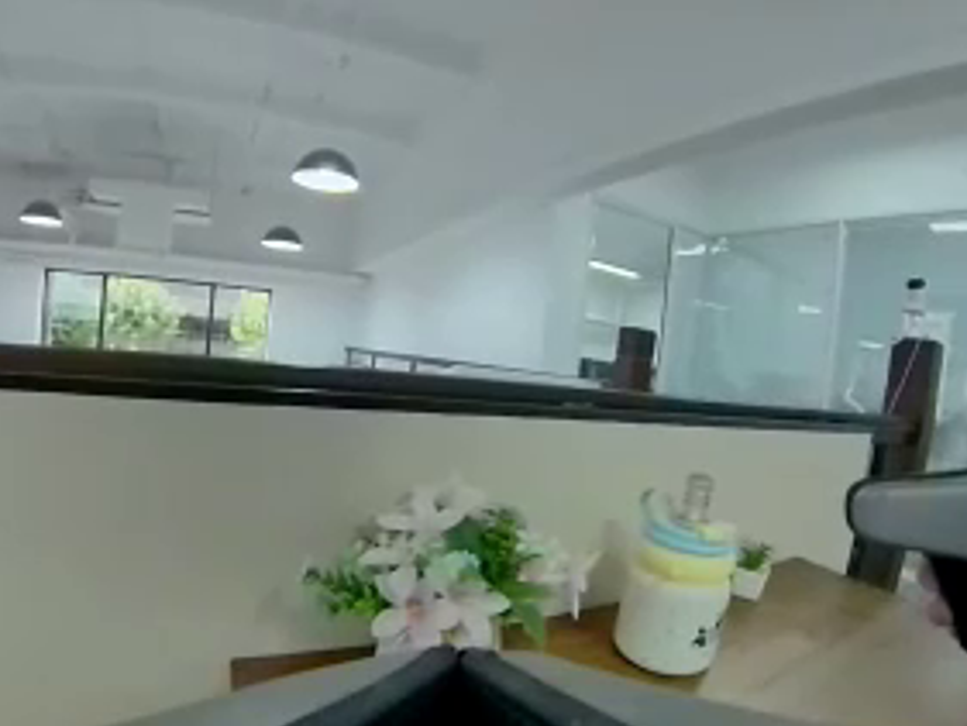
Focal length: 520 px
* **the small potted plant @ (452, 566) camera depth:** 398 mm
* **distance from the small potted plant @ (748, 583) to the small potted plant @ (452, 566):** 559 mm
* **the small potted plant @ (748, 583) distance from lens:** 693 mm
